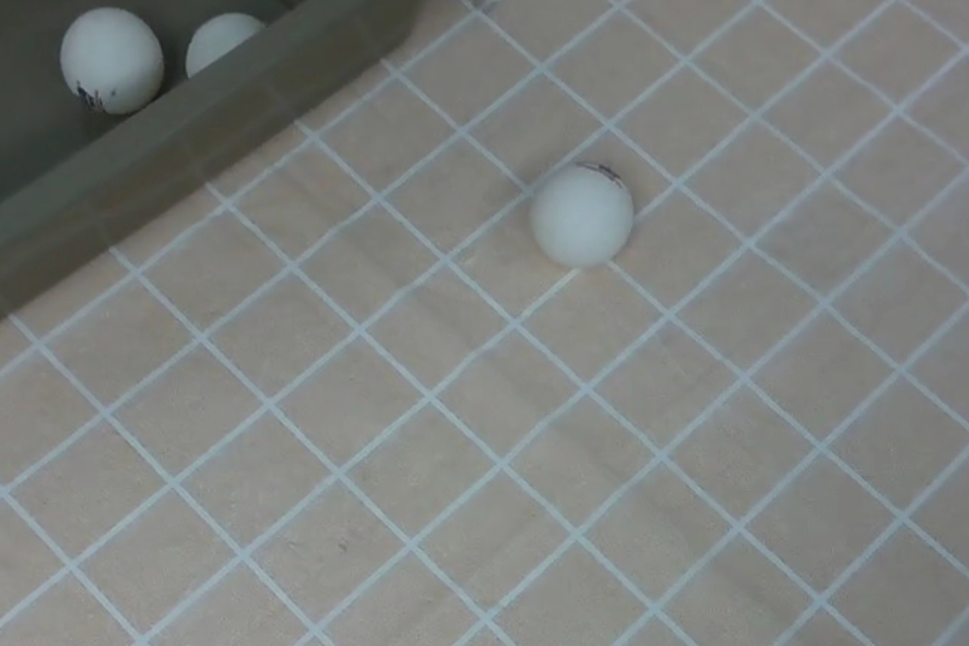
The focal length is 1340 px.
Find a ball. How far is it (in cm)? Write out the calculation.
Position in the image: (106, 54)
Edges: (77, 95), (147, 25)
Apparent size = √((147 - 77)² + (95 - 25)²) = 99 px
Actual size ≈ 3.8 cm
Distance = focal length × actual size / apparent size = 1340 × 3.8 / 99 = 51.4 cm
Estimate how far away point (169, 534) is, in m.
0.493
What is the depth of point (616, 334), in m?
0.529
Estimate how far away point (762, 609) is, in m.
0.491
